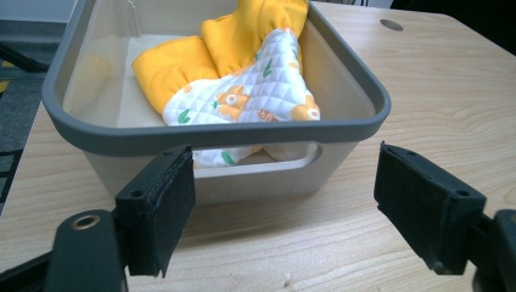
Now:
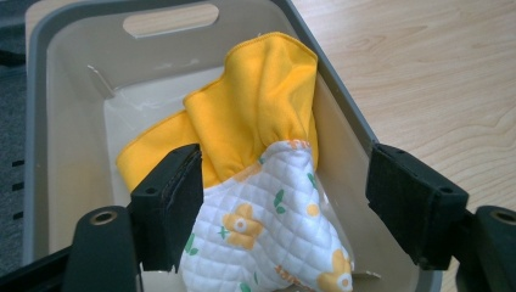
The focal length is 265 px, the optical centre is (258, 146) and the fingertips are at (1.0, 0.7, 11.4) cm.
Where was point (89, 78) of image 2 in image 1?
[126, 10]
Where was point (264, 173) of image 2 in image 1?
[258, 62]
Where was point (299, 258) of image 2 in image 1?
[279, 97]
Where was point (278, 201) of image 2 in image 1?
[266, 70]
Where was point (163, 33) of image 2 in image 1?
out of view
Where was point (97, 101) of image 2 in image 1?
[126, 35]
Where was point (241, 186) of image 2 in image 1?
[236, 78]
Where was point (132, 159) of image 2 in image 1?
[147, 61]
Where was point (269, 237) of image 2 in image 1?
[255, 98]
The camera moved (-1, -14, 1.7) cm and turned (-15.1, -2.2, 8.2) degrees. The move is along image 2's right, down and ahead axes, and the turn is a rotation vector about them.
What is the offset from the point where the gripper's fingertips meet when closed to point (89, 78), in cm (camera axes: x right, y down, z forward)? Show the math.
Match in image 1: (126, 10)
Lens distortion: small
Without the rotation = (126, 10) rotated by (15.1, 2.2, -8.2) degrees = (89, -65)
Parallax in y = -65 - 78 = -143 px
Pixels from centre = -65 - 146 = -211 px
Depth = (focal length · move down - pixels from centre · move ahead) / parallax = (265 · (-14) - (-211) · 1.7) / (-143) = (-3710 - (-358.7)) / (-143) = -3351.3 / (-143) = 23.4 cm
Right of the camera ≈ -15.1 cm
Down from the camera ≈ -6.1 cm
Offset = (right, down, depth) - fingertips = (-15.1, -6.1, 23.4) - (1.0, 0.7, 11.4) = (-16.1, -6.8, 12.0) cm
Between the fingers? no
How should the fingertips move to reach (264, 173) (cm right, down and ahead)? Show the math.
Match in image 1: (258, 62)
Lens distortion: small
Without the rotation = (258, 62) rotated by (15.1, 2.2, -8.2) degrees = (250, -24)
Parallax in y = -24 - 173 = -197 px
Pixels from centre = -24 - 146 = -170 px
Depth = (focal length · move down - pixels from centre · move ahead) / parallax = (265 · (-14) - (-170) · 1.7) / (-197) = (-3710 - (-289)) / (-197) = -3421 / (-197) = 17.4 cm
Right of the camera = (x - centre x) · depth / focal length = (264 - 258) · 17.4 / 265 = 0.4 cm
Down from the camera = (y - centre y) · depth / focal length = (173 - 146) · 17.4 / 265 = 1.8 cm
Offset = (right, down, depth) - fingertips = (0.4, 1.8, 17.4) - (1.0, 0.7, 11.4) = (-0.6, 1.1, 6.0) cm
Between the fingers? no
